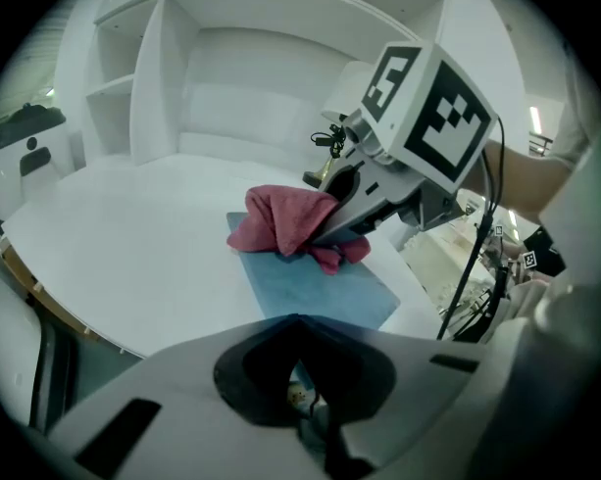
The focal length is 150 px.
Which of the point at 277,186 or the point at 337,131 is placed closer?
the point at 277,186

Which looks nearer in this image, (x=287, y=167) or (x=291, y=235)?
(x=291, y=235)

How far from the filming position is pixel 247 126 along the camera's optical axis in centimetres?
45.1

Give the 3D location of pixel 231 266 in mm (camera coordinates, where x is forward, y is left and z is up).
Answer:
(140, 69, -27)

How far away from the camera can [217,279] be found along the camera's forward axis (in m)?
0.123

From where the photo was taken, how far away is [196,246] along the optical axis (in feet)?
0.472

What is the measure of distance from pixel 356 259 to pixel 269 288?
0.363 feet

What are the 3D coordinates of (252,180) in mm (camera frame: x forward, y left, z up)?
(358, 124, 154)

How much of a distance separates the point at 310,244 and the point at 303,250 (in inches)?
0.56

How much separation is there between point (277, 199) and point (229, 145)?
1.666 feet

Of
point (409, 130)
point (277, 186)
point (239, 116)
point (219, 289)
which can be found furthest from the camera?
point (239, 116)

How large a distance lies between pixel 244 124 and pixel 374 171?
0.566 meters

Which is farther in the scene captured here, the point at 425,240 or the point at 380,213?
the point at 425,240

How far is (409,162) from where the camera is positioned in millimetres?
64

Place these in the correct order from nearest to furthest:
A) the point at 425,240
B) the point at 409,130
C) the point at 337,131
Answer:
the point at 409,130 → the point at 337,131 → the point at 425,240

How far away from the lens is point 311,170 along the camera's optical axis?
55.6 cm

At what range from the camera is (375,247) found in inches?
10.83

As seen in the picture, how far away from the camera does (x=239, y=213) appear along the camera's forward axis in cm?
20.7

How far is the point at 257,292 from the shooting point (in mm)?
125

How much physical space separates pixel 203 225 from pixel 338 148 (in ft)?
1.389

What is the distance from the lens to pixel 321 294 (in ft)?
0.463

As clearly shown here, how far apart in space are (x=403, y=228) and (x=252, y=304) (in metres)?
0.904

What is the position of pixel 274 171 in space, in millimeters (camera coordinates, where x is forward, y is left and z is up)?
(472, 89, 232)
